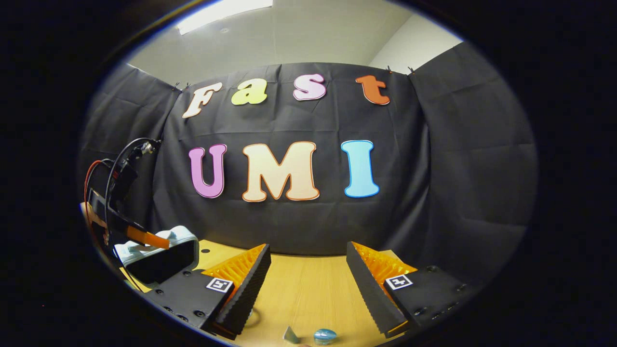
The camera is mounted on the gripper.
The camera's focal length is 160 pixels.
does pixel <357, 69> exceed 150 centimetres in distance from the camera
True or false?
false
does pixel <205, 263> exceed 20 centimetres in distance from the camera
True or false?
true
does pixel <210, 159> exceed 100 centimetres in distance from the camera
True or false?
false
